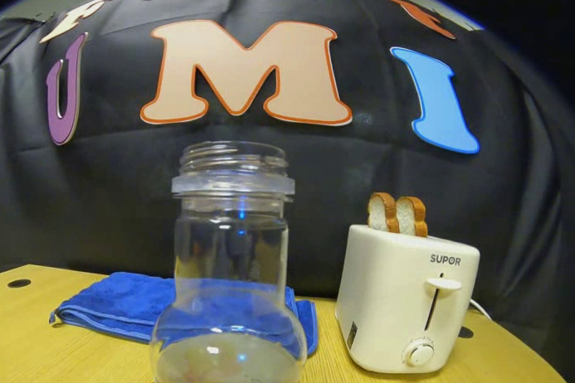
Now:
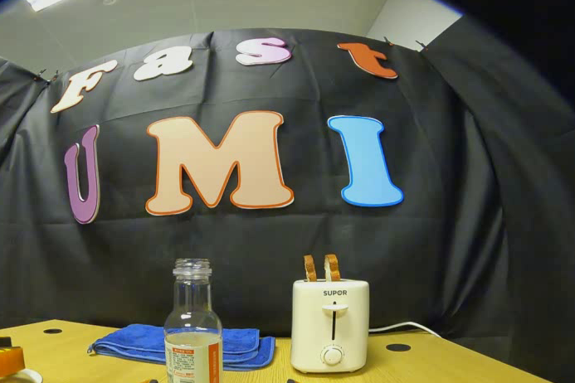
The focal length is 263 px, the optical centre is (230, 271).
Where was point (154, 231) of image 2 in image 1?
[152, 147]
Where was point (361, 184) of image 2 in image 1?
[434, 120]
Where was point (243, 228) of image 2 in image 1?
[281, 147]
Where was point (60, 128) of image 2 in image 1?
[47, 54]
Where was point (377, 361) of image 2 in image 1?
[453, 356]
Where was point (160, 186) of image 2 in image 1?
[163, 89]
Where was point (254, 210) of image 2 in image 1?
[297, 125]
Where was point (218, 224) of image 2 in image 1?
[245, 139]
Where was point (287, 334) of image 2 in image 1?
[325, 297]
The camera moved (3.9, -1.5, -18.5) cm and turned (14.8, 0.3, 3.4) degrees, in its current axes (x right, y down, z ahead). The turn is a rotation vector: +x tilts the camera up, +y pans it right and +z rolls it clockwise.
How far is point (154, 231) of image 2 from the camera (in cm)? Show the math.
Same point in image 1: (152, 147)
Lens distortion: too large to triangulate
Estimated depth ≈ 66.0 cm
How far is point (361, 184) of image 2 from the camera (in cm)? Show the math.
Same point in image 1: (434, 120)
Lens distortion: too large to triangulate
Estimated depth ≈ 56.4 cm
